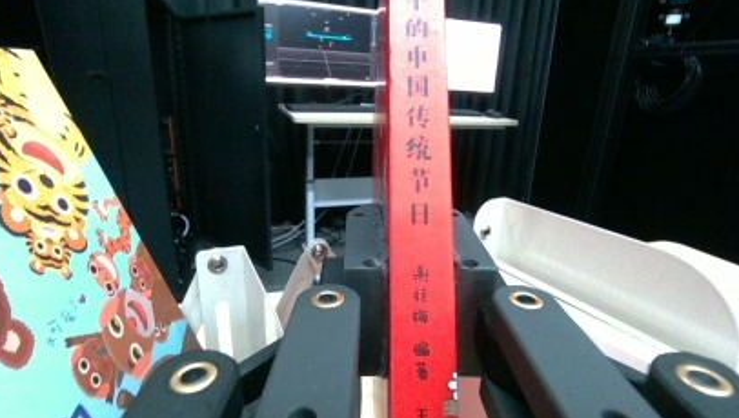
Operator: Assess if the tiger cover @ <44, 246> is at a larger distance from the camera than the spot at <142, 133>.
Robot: no
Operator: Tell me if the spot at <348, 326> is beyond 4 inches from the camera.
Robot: no
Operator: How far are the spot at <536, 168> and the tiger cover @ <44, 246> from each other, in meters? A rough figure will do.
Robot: roughly 1.68 meters
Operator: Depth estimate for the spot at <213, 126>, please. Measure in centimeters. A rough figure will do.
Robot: roughly 161 centimeters
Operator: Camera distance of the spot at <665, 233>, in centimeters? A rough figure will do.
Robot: roughly 142 centimeters
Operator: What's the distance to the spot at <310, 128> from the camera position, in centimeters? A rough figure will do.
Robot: roughly 163 centimeters
